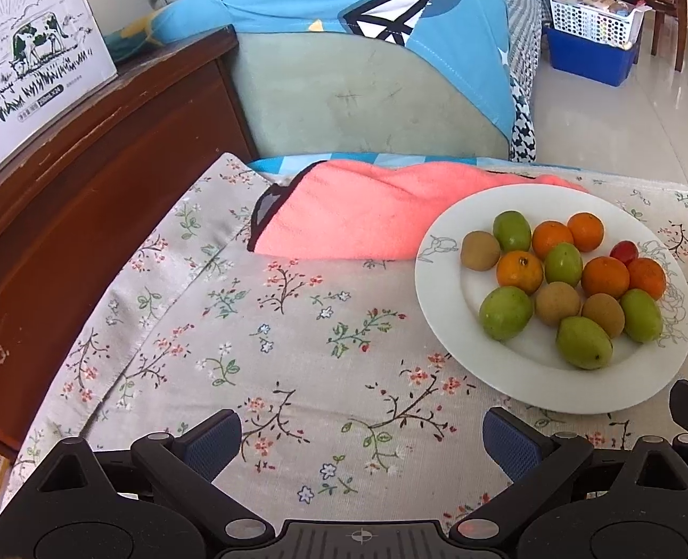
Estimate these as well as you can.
Query: Measure how much further back the dark wooden cabinet at column 70, row 173 is relative to the white plate at column 469, row 333. Report lengths in centimeters. Roughly is fine.
Result: The depth gap between the white plate at column 469, row 333 and the farther dark wooden cabinet at column 70, row 173 is 4 centimetres.
Query: Out of the spot at pixel column 461, row 346 and the folded pink towel at column 352, row 211, which is closer in?
Result: Of the spot at pixel column 461, row 346 and the folded pink towel at column 352, row 211, the one in front from the camera's view is the spot at pixel column 461, row 346.
Query: Please report the distance between the lens and the spot at pixel column 495, row 278. Report lengths in centimeters. Roughly is fine.
Result: Looking through the camera, the spot at pixel column 495, row 278 is about 26 centimetres away.
Query: Give me the depth of the spot at pixel column 305, row 482. Report lengths in centimeters. Roughly is fine.
Result: The picture puts the spot at pixel column 305, row 482 at a depth of 20 centimetres.
